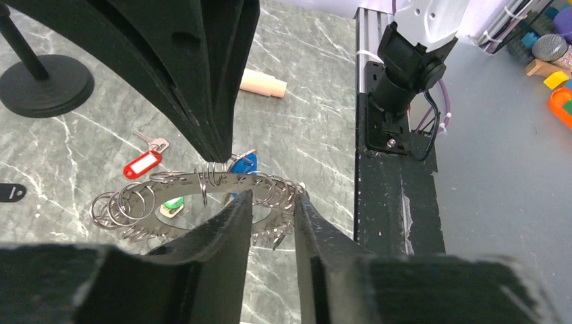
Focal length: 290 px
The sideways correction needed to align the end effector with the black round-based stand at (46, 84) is 319 millimeters left.
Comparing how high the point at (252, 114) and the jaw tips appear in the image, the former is higher.
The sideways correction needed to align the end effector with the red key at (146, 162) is 172 millimeters left.
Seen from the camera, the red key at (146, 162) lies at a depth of 368 millimeters.
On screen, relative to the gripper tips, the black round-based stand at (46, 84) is higher.
